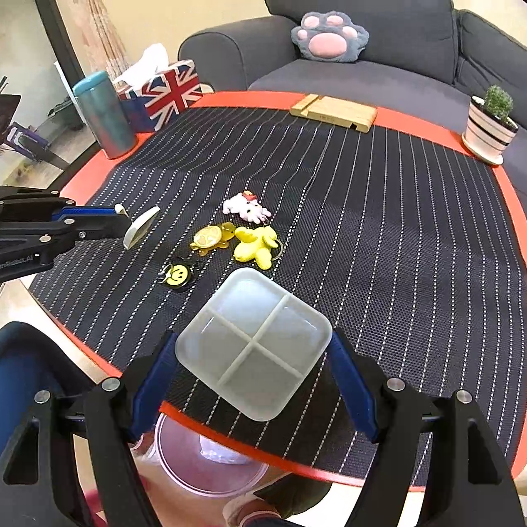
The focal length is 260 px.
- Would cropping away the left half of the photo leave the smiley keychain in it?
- No
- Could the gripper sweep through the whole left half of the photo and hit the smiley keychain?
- Yes
